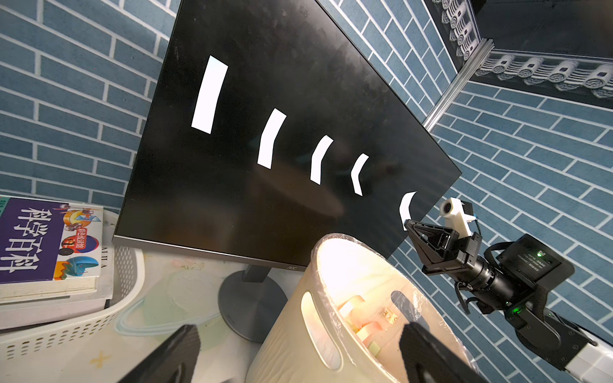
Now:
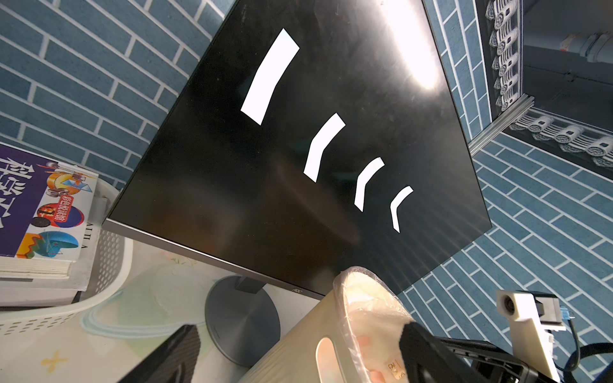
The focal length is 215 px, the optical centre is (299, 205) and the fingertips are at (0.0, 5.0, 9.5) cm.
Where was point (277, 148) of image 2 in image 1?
[235, 148]
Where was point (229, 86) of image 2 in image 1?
[182, 109]
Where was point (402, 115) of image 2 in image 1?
[334, 95]
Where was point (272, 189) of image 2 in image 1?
[255, 185]
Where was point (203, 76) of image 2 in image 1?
[159, 107]
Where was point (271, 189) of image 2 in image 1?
[254, 185]
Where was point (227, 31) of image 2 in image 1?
[167, 69]
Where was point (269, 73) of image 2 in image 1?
[209, 92]
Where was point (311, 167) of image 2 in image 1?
[263, 157]
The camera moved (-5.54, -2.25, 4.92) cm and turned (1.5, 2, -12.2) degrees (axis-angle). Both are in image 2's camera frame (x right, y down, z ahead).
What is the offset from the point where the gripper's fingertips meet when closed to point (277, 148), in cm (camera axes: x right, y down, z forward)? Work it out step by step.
In image 1: (235, 148)
Lens distortion: small
Corrected for the turn = (235, 148) rotated by (-1.5, -2, 12.2) degrees = (240, 140)
Shift in x = 240 - 277 = -37 px
Pixels from centre = 240 - 299 = -59 px
Depth = (focal length × move right - pixels from centre × move ahead) / shift = (215 × (-5.54) - (-59) × 4.92) / (-37) = (-1191.1 - (-290.28)) / (-37) = -900.82 / (-37) = 24.3 cm
Right of the camera ≈ -2.5 cm
Down from the camera ≈ -6.0 cm
Offset = (right, down, depth) - fingertips = (-2.5, -6.0, 24.3) - (0.0, 5.0, 9.5) = (-2.5, -11.0, 14.8) cm
Would the fingertips close on that exact spot? no
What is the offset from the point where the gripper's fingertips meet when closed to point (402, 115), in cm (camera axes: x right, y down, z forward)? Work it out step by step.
In image 1: (334, 95)
Lens distortion: small
Corrected for the turn = (334, 95) rotated by (-1.5, -2, 12.2) degrees = (347, 112)
Shift in x = 347 - 402 = -55 px
Pixels from centre = 347 - 299 = 48 px
Depth = (focal length × move right - pixels from centre × move ahead) / shift = (215 × (-5.54) - 48 × 4.92) / (-55) = (-1191.1 - 236.16) / (-55) = -1427.26 / (-55) = 26.0 cm
Right of the camera ≈ 12.4 cm
Down from the camera ≈ -10.3 cm
Offset = (right, down, depth) - fingertips = (12.4, -10.3, 26.0) - (0.0, 5.0, 9.5) = (12.4, -15.3, 16.5) cm
Would the fingertips close on that exact spot? no
